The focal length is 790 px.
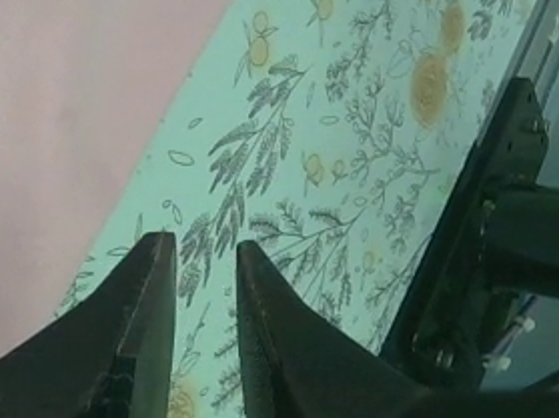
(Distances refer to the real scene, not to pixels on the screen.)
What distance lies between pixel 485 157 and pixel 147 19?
0.277 metres

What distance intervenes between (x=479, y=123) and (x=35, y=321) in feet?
1.036

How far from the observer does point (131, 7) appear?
0.239 m

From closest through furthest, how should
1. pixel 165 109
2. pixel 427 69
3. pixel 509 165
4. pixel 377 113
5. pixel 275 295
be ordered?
pixel 275 295 → pixel 165 109 → pixel 377 113 → pixel 427 69 → pixel 509 165

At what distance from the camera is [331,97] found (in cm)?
33.7

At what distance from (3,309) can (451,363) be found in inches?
11.66

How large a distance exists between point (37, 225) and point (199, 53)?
0.278 feet

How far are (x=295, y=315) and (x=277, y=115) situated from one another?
0.211m

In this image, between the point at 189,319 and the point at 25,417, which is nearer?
the point at 25,417

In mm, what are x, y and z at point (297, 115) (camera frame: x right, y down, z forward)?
(7, -38, 319)

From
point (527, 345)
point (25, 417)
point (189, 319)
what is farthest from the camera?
point (527, 345)

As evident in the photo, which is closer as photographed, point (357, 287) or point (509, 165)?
point (357, 287)

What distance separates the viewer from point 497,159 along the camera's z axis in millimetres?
472

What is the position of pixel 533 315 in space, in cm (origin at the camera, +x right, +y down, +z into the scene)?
(17.4, 7.2, 56.5)

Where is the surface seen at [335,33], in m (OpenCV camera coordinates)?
(0.024, -0.075, 0.334)

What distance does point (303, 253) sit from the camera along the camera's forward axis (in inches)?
13.18

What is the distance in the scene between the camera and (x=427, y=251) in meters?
0.432

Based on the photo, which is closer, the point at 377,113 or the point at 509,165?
the point at 377,113

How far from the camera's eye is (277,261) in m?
0.320

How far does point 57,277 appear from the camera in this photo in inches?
9.07

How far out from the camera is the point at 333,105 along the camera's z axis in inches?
13.36

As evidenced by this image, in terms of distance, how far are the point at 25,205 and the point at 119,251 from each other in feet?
0.135

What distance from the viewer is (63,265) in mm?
231
